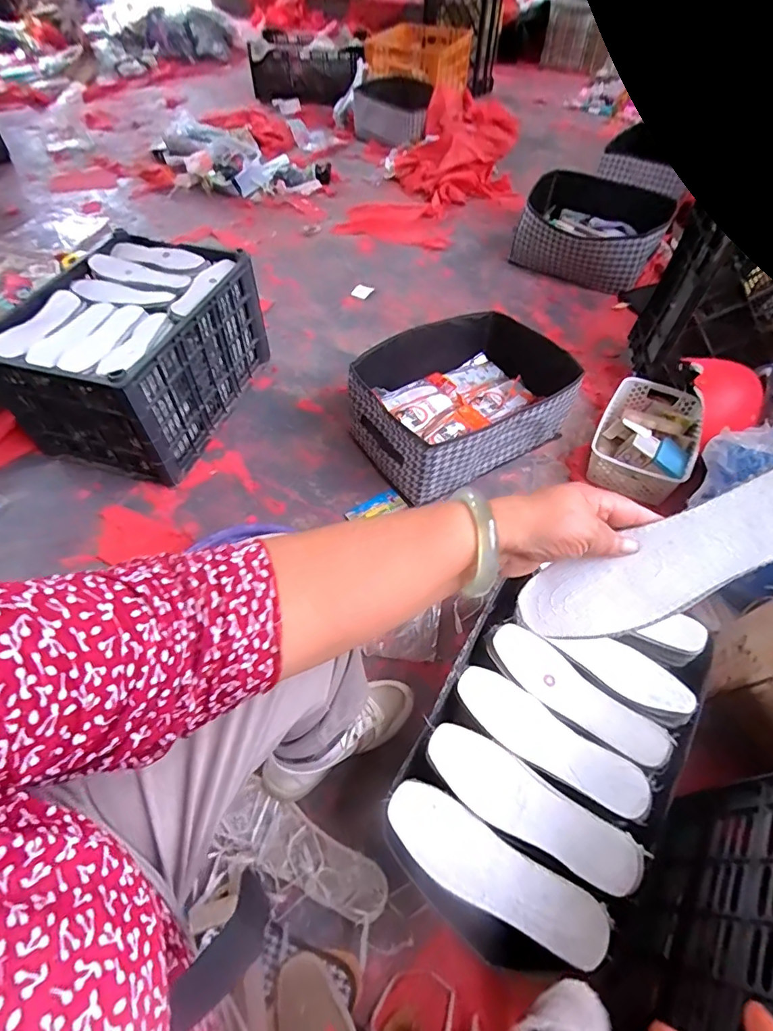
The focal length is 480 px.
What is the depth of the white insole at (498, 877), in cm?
49.7
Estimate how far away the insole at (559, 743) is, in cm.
57.3
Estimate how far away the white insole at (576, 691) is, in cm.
60.4
